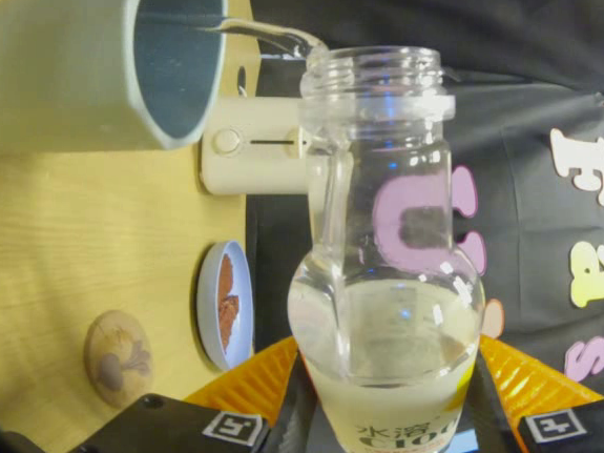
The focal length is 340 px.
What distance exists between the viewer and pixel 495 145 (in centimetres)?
100.9

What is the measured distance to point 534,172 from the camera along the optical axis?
99.6 centimetres

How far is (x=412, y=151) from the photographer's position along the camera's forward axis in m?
0.08

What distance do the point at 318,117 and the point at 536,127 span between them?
1.37 meters

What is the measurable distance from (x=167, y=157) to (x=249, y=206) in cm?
53.3

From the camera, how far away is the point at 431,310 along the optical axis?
0.09 m

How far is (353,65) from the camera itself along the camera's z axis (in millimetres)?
78

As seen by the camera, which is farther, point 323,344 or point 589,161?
point 589,161

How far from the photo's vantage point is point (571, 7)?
57.1 cm

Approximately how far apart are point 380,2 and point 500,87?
668 millimetres

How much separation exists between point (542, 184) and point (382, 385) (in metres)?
1.23

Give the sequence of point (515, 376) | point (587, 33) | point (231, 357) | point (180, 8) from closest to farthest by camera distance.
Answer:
1. point (515, 376)
2. point (180, 8)
3. point (231, 357)
4. point (587, 33)

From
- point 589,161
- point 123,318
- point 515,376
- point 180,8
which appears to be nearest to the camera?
point 515,376

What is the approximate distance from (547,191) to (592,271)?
396 mm

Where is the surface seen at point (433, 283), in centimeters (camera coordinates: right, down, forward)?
(3.6, 1.9, 9.1)

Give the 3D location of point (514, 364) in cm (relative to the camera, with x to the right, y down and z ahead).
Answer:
(7.2, 6.0, 9.9)

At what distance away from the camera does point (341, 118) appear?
8.4 centimetres

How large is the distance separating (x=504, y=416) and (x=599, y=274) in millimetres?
1318

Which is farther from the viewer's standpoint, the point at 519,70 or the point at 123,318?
the point at 519,70

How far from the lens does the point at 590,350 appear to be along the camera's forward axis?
0.84 metres

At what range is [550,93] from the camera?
111.2 cm

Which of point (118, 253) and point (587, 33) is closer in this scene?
point (118, 253)

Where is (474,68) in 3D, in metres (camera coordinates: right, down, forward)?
(0.648, -0.721, 1.103)
